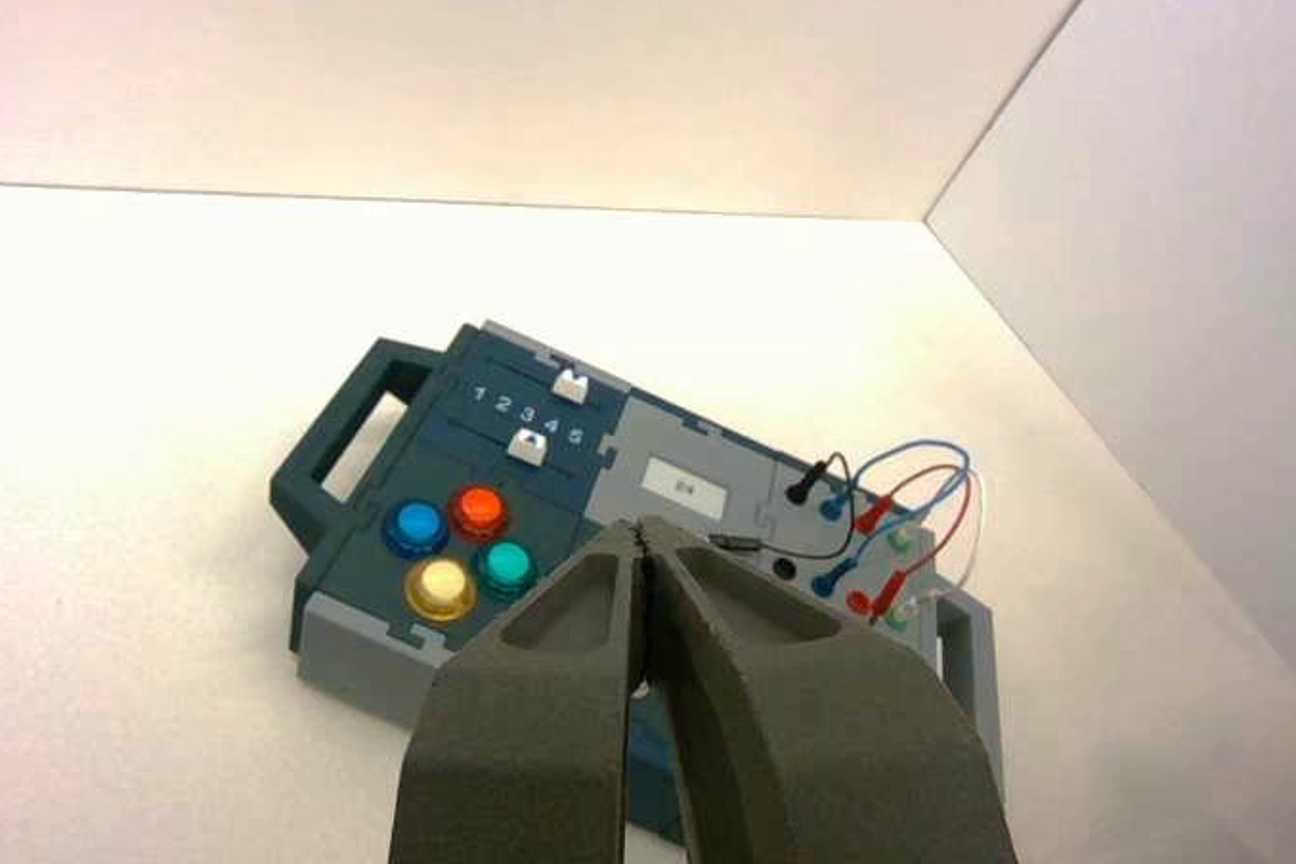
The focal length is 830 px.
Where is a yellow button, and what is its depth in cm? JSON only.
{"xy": [440, 595], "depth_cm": 37.7}
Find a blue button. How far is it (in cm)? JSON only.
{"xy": [413, 528], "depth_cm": 39.4}
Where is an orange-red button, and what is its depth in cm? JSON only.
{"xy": [475, 505], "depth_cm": 41.3}
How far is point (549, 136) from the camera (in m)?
0.701
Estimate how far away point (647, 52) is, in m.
0.668
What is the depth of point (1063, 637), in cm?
60.7
